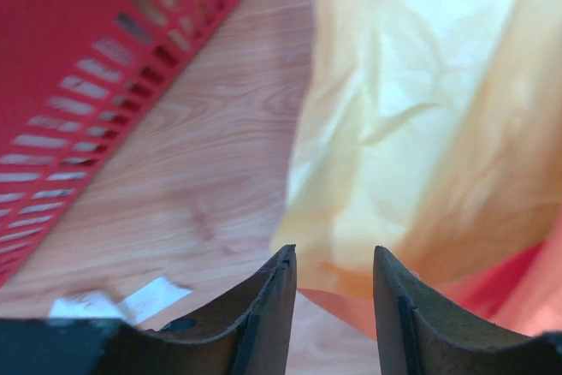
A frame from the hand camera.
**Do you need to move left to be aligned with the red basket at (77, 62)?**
Yes.

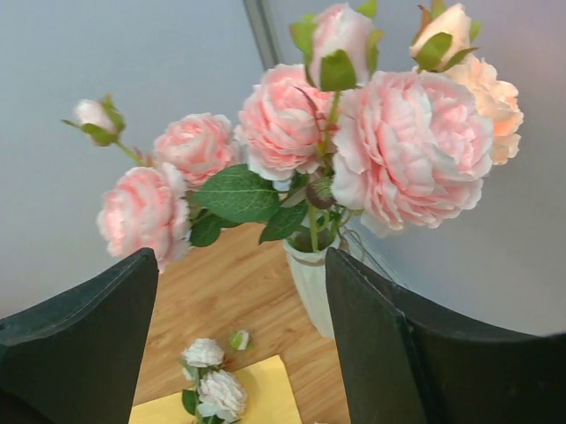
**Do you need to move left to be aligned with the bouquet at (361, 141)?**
No.

